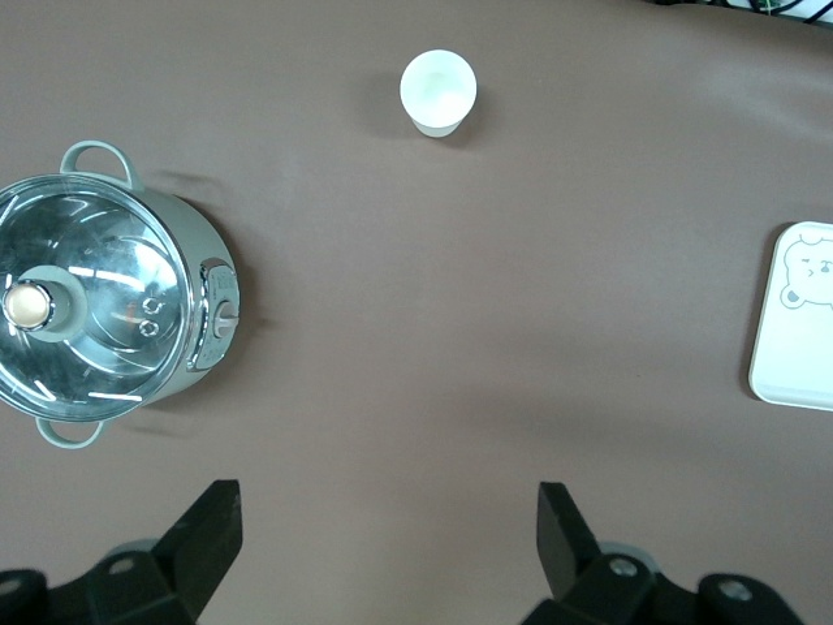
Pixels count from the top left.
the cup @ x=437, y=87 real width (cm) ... 7.8
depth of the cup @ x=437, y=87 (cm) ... 54.0
